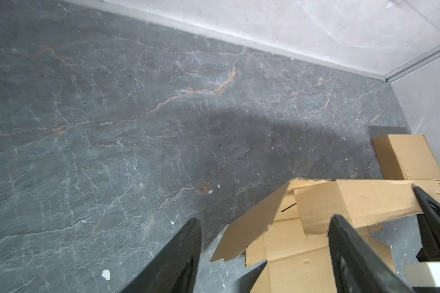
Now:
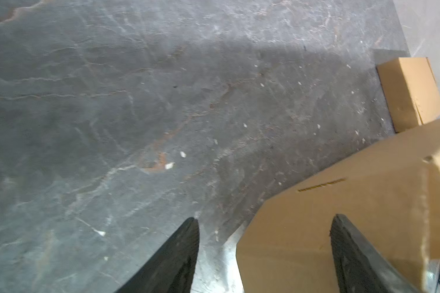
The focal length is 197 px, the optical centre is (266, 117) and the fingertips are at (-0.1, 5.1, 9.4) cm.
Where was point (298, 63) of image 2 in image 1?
[300, 134]
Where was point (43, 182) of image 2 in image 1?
[153, 188]
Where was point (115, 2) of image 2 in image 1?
[197, 98]
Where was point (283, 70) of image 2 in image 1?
[288, 139]
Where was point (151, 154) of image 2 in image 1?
[202, 183]
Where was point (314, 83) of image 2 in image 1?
[312, 149]
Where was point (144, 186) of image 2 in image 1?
[196, 201]
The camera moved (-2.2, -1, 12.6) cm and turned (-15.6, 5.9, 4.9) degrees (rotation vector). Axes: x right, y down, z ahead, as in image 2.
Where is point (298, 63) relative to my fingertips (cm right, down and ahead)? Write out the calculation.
Match in image 1: (300, 134)
Lens distortion: small
With the camera's turn undone = (300, 134) rotated by (15.6, -5.9, -4.9) degrees = (279, 78)
Parallax in x = 279 - 298 = -19 px
Pixels from centre = 279 - 266 = 13 px
Depth = (focal length * move right - pixels from centre * move ahead) / parallax = (197 * (-2.2) - 13 * 12.6) / (-19) = (-433.4 - 163.8) / (-19) = -597.2 / (-19) = 31.4 cm
Right of the camera ~ 5.2 cm
Down from the camera ~ -7.9 cm
Offset = (right, down, depth) - fingertips = (5.2, -7.9, 31.4) - (-0.1, 5.1, 9.4) = (5.3, -13.0, 22.0) cm
Is that point where the fingertips would close? no
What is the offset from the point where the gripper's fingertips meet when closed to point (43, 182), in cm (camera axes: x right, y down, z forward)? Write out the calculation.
Match in image 1: (153, 188)
Lens distortion: small
With the camera's turn undone = (153, 188) rotated by (15.6, -5.9, -4.9) degrees = (137, 144)
Parallax in x = 137 - 43 = 94 px
Pixels from centre = 137 - 266 = -129 px
Depth = (focal length * move right - pixels from centre * move ahead) / parallax = (197 * (-2.2) - (-129) * 12.6) / 94 = (-433.4 - (-1625.4)) / 94 = 1192 / 94 = 12.7 cm
Right of the camera ~ -14.4 cm
Down from the camera ~ 4.0 cm
Offset = (right, down, depth) - fingertips = (-14.4, 4.0, 12.7) - (-0.1, 5.1, 9.4) = (-14.3, -1.1, 3.3) cm
Is that point where the fingertips would close? no
